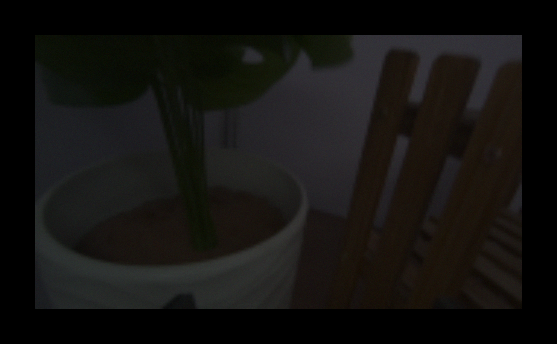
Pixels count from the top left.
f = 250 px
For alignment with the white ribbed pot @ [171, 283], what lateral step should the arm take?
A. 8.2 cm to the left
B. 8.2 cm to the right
A
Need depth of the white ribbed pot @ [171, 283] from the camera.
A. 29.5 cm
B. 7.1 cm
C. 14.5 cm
C
